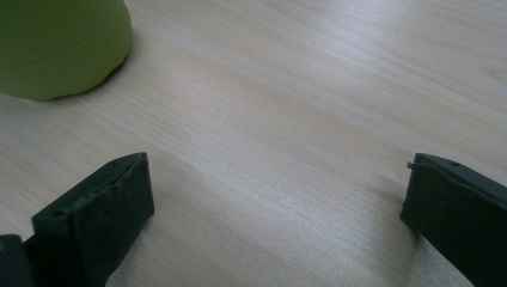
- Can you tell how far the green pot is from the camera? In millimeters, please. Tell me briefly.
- In camera coordinates, the green pot has a depth of 92 millimetres.
